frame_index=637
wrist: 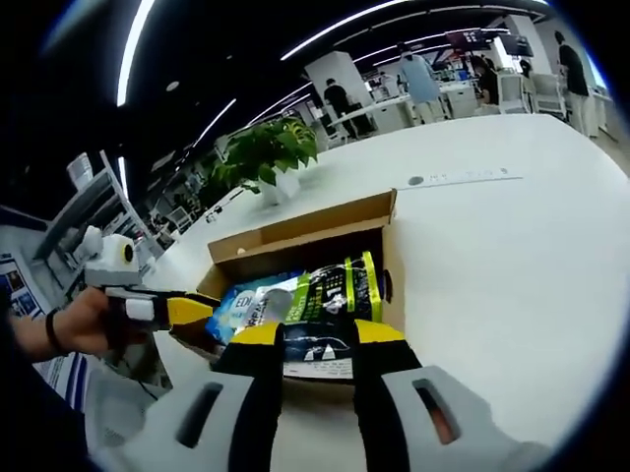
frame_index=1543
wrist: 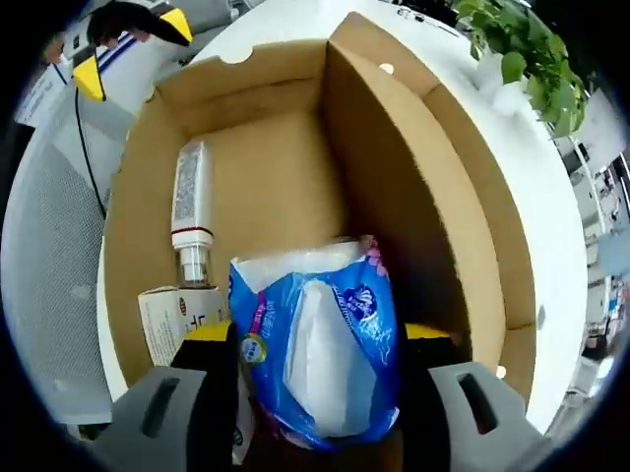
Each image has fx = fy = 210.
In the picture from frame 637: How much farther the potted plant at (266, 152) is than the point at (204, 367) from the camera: 331 mm.
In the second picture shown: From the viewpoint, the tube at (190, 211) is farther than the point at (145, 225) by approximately 27 mm.
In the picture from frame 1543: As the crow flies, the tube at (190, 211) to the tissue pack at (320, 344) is 119 mm.
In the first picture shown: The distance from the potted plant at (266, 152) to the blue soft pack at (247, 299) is 457 mm.
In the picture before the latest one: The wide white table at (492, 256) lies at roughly 188 mm from the camera.
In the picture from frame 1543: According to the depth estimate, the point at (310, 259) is 113 mm from the camera.
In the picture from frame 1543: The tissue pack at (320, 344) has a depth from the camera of 87 mm.
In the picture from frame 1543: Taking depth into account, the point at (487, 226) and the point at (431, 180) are 138 mm apart.
